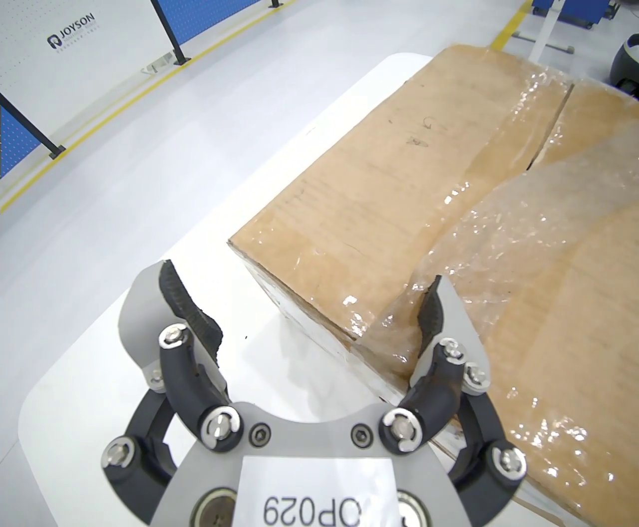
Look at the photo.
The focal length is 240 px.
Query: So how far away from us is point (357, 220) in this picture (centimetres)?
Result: 14.2 cm
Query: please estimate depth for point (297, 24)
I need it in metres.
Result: 2.238 m
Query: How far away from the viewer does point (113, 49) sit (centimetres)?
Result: 175.0 cm
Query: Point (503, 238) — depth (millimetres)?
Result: 119 mm
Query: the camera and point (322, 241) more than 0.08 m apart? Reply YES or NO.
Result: YES
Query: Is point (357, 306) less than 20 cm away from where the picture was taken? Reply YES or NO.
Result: YES
